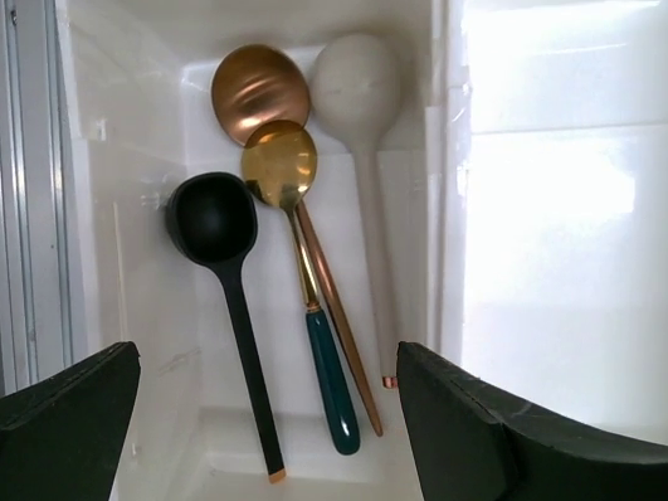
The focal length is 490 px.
How far should I advance the hand so its fingertips are level with the black spoon at 210,209? Reply in plain English.
Approximately 11.0 centimetres.
What's the distance between the gripper's fingertips and the gold green-handled spoon at 281,156? Reply in plain English.
Estimated at 13.2 centimetres.
How much do the fingers need to go left or right to get in line with the white spoon at 356,84? Reply in plain English.
For the white spoon at 356,84: 4.0 centimetres right.
How far does the hand have to reach forward to get level with the white spoon at 356,84? Reply in plain English.
Approx. 13.8 centimetres.
How far left or right of the fingertips is the black spoon at 210,209? Reply in plain English.
Roughly 3.0 centimetres left for the black spoon at 210,209.
